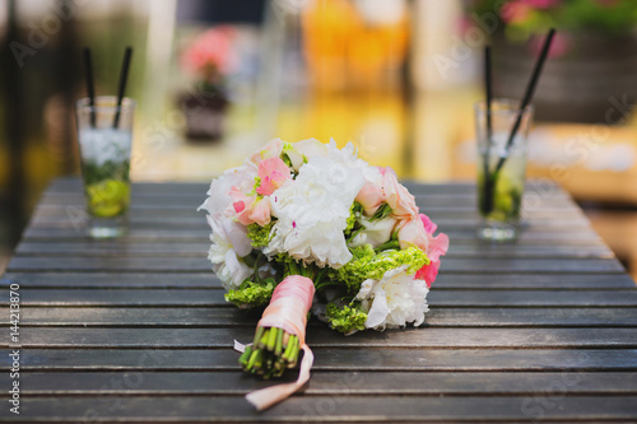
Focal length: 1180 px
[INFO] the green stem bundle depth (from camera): 101.9 cm
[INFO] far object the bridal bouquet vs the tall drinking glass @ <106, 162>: The tall drinking glass
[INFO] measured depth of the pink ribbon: 103.1 cm
